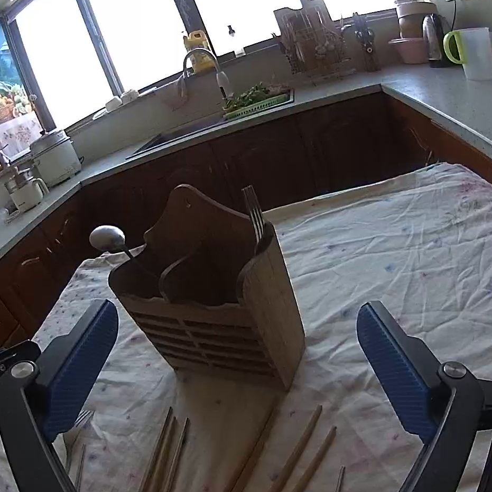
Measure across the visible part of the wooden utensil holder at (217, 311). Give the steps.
True size ≈ 17.8 cm
Opposite edges: (137, 256), (304, 334)
Size in pixels = √((304 − 137)² + (334 − 256)²) = 184 px
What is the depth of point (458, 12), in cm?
100.4
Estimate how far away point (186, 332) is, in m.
0.267
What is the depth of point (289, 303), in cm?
26.8
